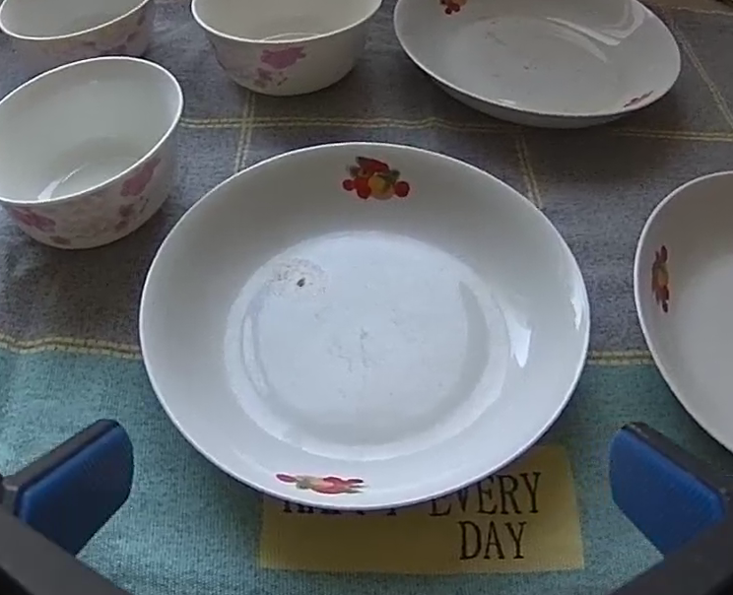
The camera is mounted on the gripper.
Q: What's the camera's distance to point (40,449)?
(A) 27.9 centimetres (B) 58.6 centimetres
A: (A)
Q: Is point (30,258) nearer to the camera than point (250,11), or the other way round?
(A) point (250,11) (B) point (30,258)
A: (B)
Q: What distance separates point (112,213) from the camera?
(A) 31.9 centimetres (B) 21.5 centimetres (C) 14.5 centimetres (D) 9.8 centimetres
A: (A)
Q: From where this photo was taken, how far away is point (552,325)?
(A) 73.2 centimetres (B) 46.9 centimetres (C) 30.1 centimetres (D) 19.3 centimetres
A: (C)
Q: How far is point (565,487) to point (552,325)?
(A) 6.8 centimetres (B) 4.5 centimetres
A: (A)
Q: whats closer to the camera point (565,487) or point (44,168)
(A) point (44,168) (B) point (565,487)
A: (B)
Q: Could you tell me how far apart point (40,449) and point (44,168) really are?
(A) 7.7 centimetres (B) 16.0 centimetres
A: (B)
